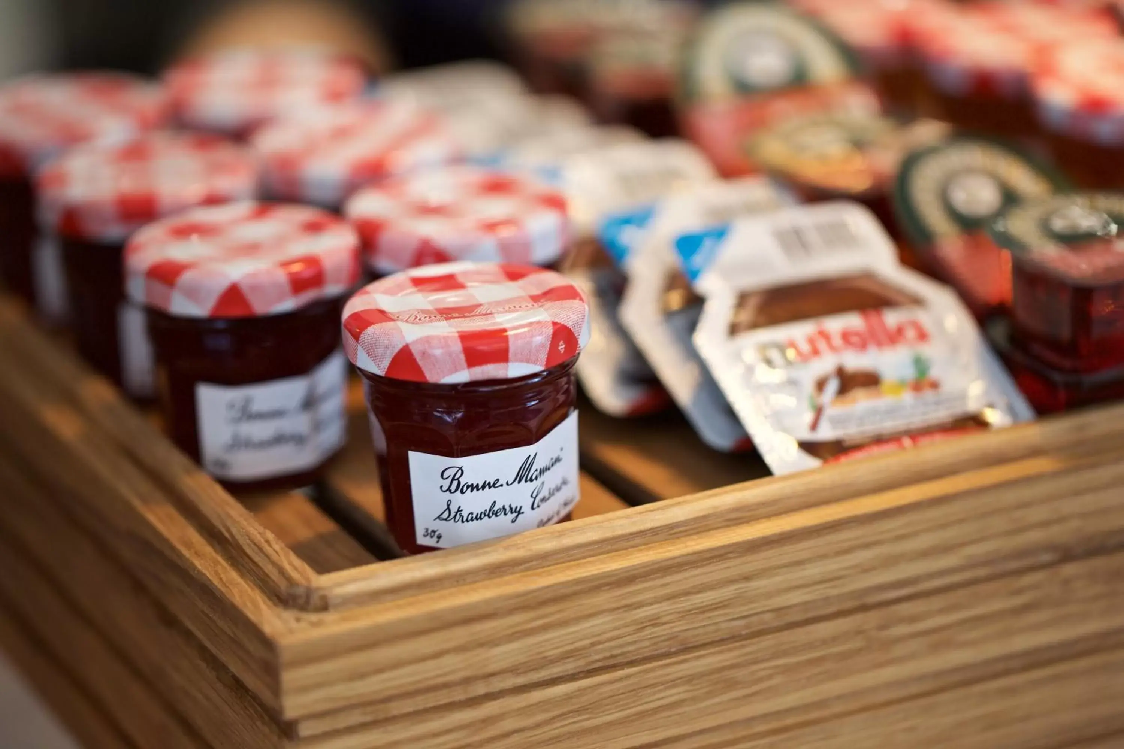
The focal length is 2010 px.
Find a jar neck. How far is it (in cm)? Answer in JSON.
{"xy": [468, 386], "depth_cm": 33.6}
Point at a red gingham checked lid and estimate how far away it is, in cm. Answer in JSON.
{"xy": [464, 324], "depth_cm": 34.0}
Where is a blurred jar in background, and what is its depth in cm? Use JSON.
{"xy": [112, 216], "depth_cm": 41.8}
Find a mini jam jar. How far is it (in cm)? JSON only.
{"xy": [471, 397], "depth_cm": 33.8}
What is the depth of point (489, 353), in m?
0.333
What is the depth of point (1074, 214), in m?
0.405
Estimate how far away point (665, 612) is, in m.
0.341
